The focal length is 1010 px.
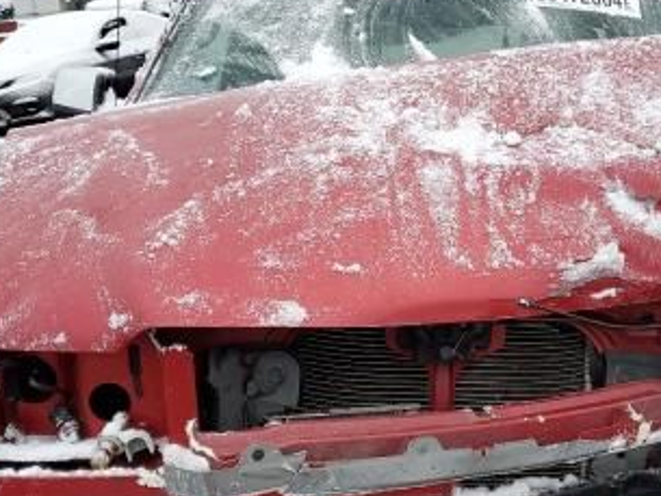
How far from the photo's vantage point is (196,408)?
2.03m

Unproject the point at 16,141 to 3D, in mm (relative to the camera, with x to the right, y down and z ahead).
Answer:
(-804, -267, 2736)

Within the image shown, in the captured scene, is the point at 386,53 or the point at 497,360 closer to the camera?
the point at 497,360

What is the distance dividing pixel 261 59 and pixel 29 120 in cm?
1091

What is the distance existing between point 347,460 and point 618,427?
0.54 meters

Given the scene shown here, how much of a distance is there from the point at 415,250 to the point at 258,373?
16.9 inches

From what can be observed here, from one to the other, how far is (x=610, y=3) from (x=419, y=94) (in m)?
1.80

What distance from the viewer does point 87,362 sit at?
7.01ft

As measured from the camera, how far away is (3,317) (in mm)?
2076

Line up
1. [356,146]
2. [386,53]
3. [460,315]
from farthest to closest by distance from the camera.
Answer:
[386,53] > [356,146] > [460,315]

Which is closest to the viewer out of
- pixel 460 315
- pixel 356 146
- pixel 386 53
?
pixel 460 315

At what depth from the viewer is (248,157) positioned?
225 cm

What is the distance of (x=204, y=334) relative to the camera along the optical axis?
2.08 m

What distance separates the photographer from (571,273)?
6.25ft

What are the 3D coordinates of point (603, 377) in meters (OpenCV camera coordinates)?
(0.59, 0.28, 2.13)

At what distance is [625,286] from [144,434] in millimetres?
989

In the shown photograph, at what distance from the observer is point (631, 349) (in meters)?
2.11

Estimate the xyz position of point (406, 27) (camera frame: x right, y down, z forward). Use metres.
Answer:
(0.27, -0.75, 3.56)

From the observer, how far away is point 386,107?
7.60ft

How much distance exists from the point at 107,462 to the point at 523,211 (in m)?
0.96

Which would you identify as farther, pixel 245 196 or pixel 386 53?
pixel 386 53

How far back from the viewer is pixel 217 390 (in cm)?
209
